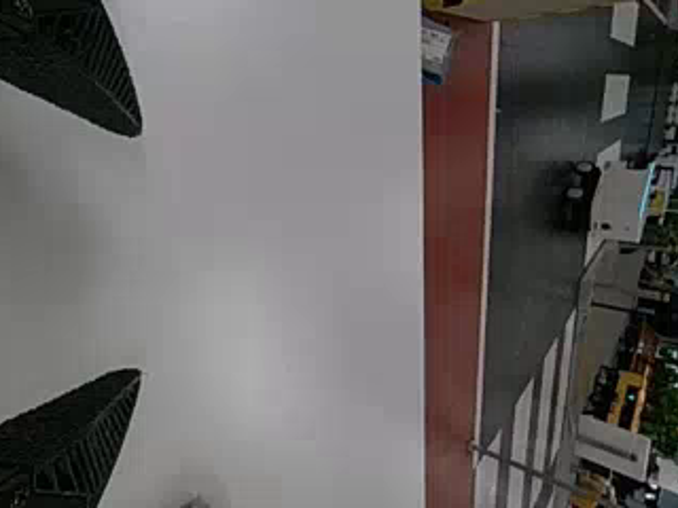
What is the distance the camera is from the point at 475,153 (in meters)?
2.618

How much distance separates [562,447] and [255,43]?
23.393ft

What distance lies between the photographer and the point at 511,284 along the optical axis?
3.480 m

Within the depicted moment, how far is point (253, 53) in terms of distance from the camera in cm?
26.0

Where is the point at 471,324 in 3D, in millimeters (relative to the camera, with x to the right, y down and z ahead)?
(848, 456, 2976)

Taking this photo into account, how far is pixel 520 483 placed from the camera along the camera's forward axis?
15.290 feet

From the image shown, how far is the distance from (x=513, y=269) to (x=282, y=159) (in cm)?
344.6

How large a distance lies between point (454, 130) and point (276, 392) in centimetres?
226.0

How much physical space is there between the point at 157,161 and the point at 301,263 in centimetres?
12.9

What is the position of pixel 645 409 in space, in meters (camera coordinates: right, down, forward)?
(5.279, 2.691, 8.029)

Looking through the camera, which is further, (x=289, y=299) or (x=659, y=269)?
(x=659, y=269)

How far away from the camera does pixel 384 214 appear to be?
398mm

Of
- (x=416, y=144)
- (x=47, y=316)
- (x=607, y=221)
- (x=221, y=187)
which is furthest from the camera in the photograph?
(x=607, y=221)

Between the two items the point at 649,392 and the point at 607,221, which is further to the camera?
the point at 649,392

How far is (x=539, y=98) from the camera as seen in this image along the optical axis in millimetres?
3400

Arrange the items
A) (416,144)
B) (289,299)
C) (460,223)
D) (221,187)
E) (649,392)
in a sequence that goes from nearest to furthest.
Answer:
(221,187), (289,299), (416,144), (460,223), (649,392)

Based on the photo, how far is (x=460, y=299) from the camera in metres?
2.762

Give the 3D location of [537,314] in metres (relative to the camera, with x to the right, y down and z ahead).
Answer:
(1.794, 0.548, 4.212)

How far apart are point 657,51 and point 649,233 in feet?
11.030

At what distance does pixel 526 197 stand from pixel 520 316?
38.46 inches

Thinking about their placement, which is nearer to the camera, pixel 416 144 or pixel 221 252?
pixel 221 252

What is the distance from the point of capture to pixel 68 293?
0.652ft

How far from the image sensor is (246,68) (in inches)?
10.15
